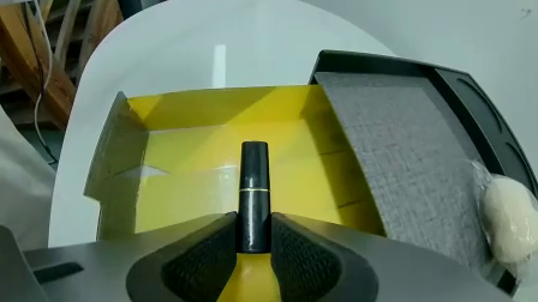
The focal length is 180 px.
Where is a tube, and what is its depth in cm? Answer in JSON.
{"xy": [252, 182], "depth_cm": 12.3}
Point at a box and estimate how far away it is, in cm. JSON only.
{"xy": [173, 138], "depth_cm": 15.4}
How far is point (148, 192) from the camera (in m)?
0.13
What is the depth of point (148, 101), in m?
0.13
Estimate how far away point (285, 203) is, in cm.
12.9
